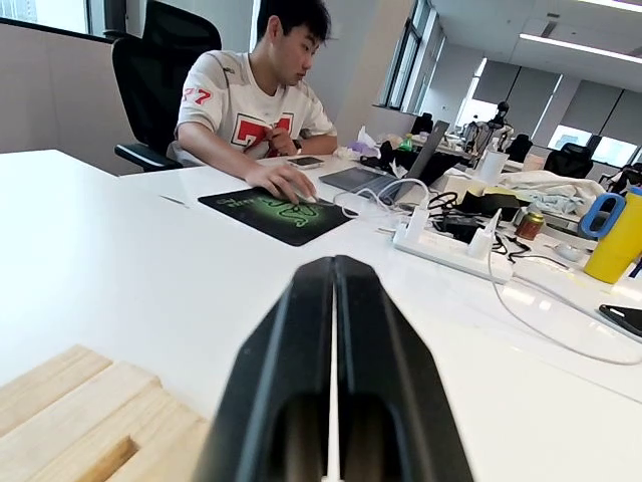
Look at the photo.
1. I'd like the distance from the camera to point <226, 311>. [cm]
33.0 cm
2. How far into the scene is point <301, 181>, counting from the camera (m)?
0.707 m
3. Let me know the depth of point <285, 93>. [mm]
1114 mm
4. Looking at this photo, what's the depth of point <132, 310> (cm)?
30.0 cm
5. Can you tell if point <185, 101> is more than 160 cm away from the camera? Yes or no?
No
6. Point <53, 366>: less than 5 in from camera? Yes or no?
No
